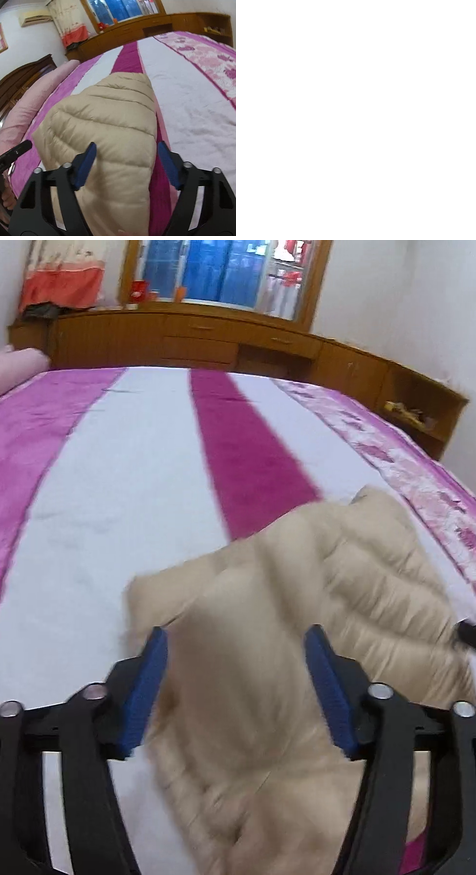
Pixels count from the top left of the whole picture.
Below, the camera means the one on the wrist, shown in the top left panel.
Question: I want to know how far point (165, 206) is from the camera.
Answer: 12.7 centimeters

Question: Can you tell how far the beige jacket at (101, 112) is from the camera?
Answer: 15.8 centimeters

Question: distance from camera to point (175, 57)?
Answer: 41.5 centimeters

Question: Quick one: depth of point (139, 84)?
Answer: 20.2 centimeters

